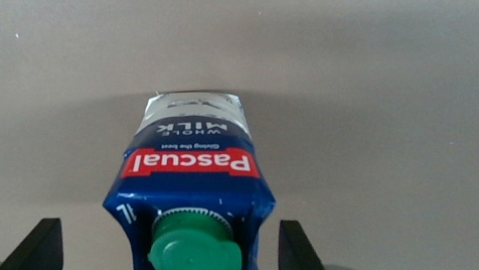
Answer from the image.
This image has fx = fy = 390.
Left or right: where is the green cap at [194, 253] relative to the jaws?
The green cap at [194, 253]? right.
